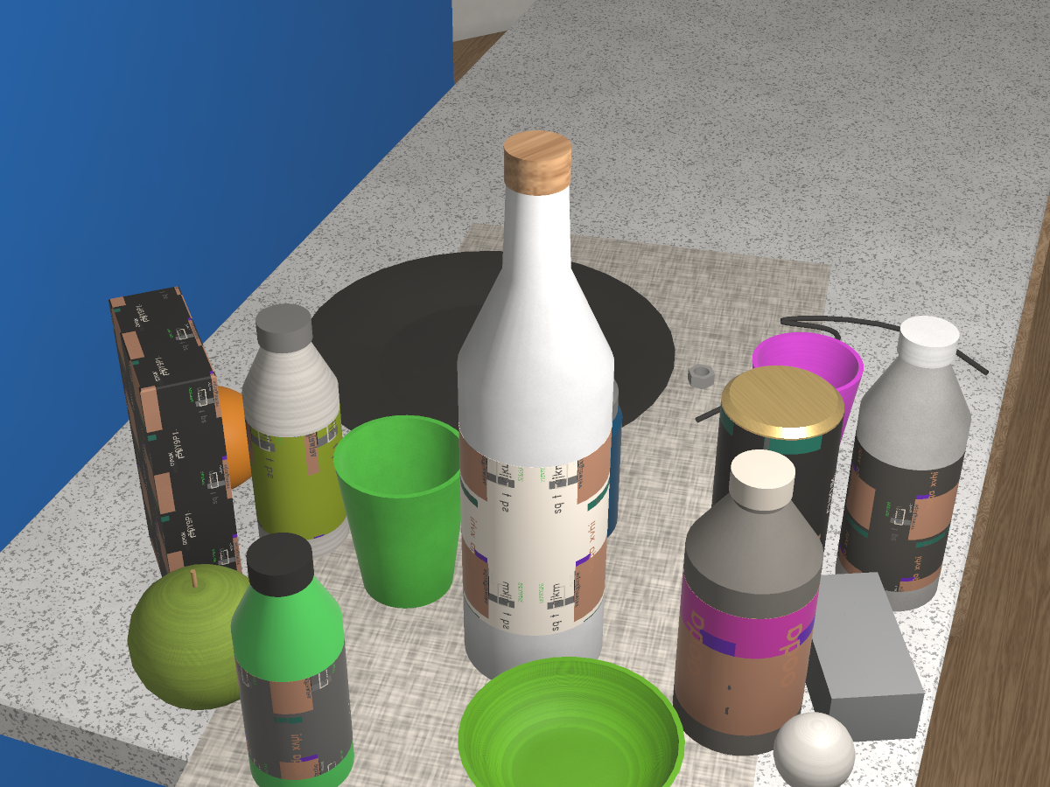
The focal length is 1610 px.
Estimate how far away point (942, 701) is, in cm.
213.7
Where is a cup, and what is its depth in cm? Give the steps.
Location: (404, 525)
Edges: (395, 415), (400, 608)
Size in pixels = √((400 − 395)² + (608 − 415)²) = 193 px
Physical size ≈ 10.8 cm
Distance = focal length × physical size / size in pixels = 1610 × 10.8 / 193 = 90.1 cm
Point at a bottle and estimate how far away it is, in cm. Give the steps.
Location: (746, 610)
Edges: (681, 596), (815, 608)
Size in pixels = √((815 − 681)² + (608 − 596)²) = 135 px
Physical size ≈ 6.5 cm
Distance = focal length × physical size / size in pixels = 1610 × 6.5 / 135 = 77.5 cm
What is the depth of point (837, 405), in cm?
85.8
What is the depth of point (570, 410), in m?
0.752
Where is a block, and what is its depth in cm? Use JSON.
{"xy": [862, 661], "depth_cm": 82.7}
